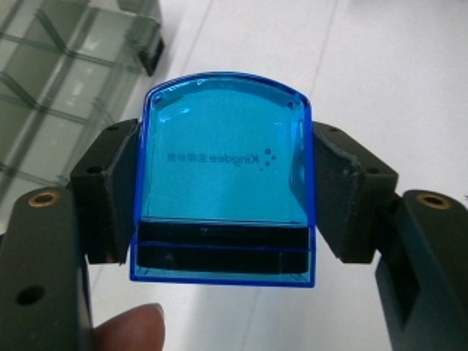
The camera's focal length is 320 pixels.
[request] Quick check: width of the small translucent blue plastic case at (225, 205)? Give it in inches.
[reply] Something like 1.9 inches.
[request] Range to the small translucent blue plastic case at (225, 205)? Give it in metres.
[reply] Estimated at 0.085 metres.
